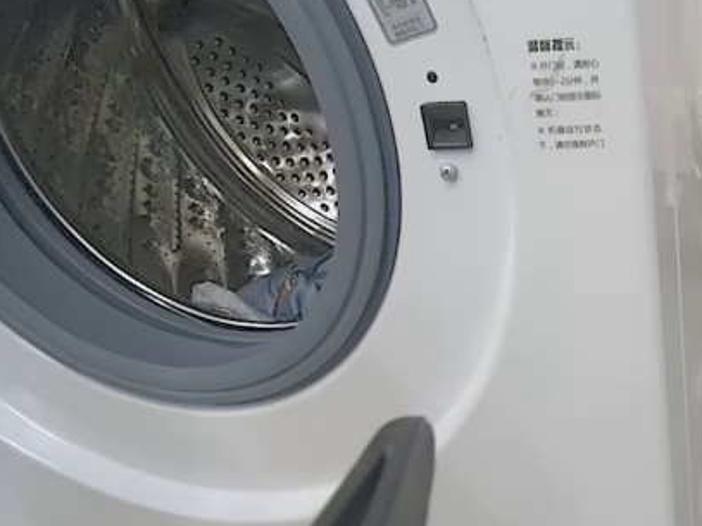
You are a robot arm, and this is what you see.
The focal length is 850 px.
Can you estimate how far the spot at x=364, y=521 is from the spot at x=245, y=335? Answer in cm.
It comes to 46.9 cm.
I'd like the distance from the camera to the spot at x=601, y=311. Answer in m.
About 0.363 m from the camera.
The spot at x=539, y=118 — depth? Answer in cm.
Depth: 33.7 cm.
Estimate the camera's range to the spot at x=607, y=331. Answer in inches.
About 14.4 in from the camera.
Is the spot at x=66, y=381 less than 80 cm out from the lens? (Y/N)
Y
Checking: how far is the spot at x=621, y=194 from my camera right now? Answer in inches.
Close to 13.2 in.
